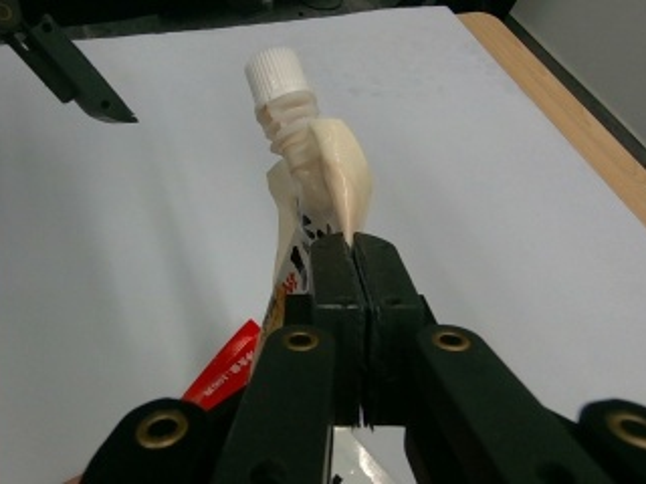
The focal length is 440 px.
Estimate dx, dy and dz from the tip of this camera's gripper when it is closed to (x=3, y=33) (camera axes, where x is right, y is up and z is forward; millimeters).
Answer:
(-114, 78, 32)

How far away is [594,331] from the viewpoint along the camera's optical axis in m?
0.320

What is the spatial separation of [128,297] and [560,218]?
344 millimetres

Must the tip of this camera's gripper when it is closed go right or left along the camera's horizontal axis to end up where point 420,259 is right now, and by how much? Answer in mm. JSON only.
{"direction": "right", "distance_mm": 67}

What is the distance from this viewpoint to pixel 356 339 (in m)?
0.077

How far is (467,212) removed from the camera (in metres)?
0.362

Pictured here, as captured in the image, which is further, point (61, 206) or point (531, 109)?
point (531, 109)

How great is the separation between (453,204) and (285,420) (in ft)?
1.098

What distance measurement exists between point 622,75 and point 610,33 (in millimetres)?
129

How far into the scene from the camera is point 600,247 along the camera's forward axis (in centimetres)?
36.5

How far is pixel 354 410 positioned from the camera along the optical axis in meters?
0.079

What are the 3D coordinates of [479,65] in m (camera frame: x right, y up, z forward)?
(0.169, 0.192, 0.479)

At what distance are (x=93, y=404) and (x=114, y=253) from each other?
10.0cm

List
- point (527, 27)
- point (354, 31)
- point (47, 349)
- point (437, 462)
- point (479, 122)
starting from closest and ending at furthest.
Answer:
point (437, 462) < point (47, 349) < point (479, 122) < point (354, 31) < point (527, 27)

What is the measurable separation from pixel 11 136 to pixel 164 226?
5.94 inches

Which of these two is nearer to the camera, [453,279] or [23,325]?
[23,325]

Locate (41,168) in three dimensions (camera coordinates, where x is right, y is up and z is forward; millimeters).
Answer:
(-212, 55, 321)

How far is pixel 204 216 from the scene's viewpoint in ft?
1.051

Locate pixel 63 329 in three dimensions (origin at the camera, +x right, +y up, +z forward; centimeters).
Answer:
(-15.8, -5.4, 26.1)

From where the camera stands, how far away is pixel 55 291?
0.274m

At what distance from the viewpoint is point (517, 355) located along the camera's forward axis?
0.300m

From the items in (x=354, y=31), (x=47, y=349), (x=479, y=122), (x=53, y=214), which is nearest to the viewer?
(x=47, y=349)

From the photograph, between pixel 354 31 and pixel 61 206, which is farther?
pixel 354 31

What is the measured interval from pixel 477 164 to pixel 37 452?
1.248 ft

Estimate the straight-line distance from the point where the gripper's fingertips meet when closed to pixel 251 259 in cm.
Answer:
20.3

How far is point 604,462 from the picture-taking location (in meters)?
0.052

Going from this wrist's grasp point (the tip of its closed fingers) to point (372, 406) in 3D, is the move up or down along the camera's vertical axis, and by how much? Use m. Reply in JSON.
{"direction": "down", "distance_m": 0.023}
